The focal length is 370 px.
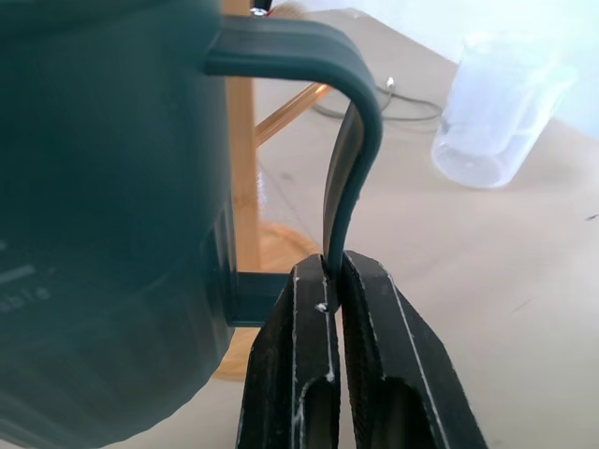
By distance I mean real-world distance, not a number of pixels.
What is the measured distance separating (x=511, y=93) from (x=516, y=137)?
0.045 metres

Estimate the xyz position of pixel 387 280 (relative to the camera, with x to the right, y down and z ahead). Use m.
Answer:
(0.019, 0.011, 0.075)

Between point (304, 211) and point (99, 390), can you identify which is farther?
point (304, 211)

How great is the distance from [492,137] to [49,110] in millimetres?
344

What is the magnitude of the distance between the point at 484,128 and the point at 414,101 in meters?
0.166

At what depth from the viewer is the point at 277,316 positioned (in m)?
0.069

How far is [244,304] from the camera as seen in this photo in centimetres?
10.2

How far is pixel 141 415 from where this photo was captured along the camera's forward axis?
9.5cm

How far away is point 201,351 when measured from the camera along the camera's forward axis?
0.309 feet

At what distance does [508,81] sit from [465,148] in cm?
6.6

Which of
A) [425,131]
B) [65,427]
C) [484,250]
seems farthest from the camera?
[425,131]

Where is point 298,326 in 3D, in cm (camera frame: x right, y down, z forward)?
(0.1, 1.8, 6.5)

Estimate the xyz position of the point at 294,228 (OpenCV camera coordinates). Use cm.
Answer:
(0.0, 0.4, 30.4)

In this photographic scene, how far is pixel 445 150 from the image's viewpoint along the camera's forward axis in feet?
1.173

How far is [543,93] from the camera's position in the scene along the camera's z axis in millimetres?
293

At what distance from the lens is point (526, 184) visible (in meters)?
0.357

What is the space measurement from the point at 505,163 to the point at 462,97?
0.240 ft

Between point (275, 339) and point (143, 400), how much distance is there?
4.8cm

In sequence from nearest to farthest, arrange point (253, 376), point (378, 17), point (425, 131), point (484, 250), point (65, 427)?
point (253, 376) < point (65, 427) < point (484, 250) < point (425, 131) < point (378, 17)

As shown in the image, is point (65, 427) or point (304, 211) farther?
point (304, 211)

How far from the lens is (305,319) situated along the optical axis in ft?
0.219

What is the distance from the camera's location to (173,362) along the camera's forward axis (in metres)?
0.087

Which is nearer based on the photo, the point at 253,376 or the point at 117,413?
the point at 253,376
